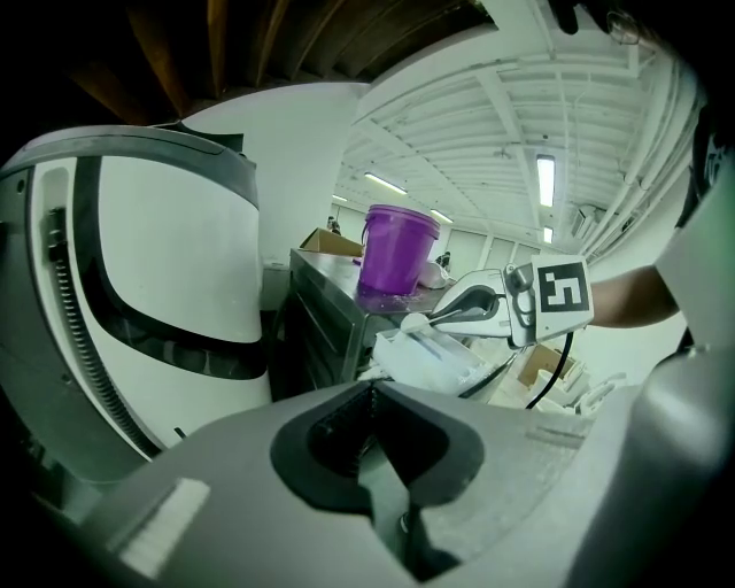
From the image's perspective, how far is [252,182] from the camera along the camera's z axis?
0.253 metres

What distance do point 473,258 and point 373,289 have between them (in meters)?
6.148

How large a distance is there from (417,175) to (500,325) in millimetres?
3908

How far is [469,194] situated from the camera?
3.176 m

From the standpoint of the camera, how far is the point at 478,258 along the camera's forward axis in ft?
16.928

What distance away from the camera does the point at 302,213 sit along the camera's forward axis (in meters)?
1.456

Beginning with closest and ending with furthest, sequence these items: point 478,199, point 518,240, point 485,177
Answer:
1. point 485,177
2. point 478,199
3. point 518,240

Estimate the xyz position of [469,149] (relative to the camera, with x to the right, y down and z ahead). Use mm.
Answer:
(1396, -2040, 1802)

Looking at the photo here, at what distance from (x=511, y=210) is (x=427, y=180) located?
204.1cm

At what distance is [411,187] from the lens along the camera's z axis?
3747 mm

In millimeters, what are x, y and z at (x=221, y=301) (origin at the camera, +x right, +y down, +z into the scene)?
(-248, 10, 240)

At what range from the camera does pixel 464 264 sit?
5437 millimetres

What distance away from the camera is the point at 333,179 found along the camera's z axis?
151.3cm

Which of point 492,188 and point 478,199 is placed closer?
point 492,188

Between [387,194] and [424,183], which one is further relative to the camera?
[387,194]

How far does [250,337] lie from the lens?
12.57 inches

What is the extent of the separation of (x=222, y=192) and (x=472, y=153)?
9.921 feet
